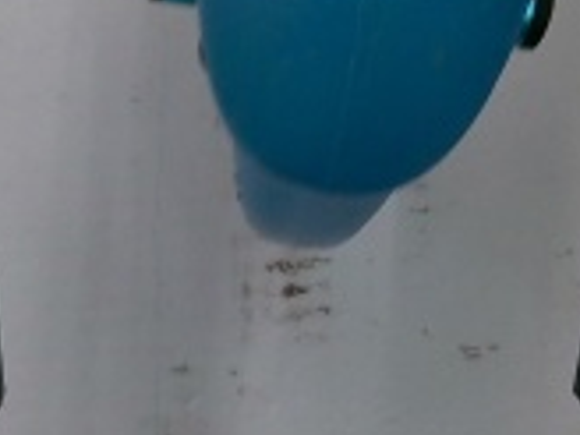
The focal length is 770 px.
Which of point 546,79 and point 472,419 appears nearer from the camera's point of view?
point 472,419

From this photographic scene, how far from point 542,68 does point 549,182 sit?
5.1cm

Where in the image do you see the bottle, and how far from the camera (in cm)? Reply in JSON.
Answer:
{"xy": [369, 30], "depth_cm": 10.9}

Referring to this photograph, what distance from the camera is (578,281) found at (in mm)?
343

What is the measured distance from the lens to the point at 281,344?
1.109 feet

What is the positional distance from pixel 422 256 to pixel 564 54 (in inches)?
4.36

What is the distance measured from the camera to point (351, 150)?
0.118 meters

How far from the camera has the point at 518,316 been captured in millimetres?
340

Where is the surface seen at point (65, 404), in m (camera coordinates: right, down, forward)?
(-0.101, 0.084, 0.334)

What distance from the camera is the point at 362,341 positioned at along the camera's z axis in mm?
338

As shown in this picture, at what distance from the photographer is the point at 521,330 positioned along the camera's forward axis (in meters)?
0.340

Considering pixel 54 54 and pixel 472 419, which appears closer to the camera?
pixel 472 419

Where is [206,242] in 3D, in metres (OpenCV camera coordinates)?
(-0.038, 0.011, 0.344)

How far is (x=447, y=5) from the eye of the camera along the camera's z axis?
0.356ft

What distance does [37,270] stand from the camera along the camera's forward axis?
13.48 inches

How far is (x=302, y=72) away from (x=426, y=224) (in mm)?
242

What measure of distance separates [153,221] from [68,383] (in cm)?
8.3

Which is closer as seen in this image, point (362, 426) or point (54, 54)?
point (362, 426)
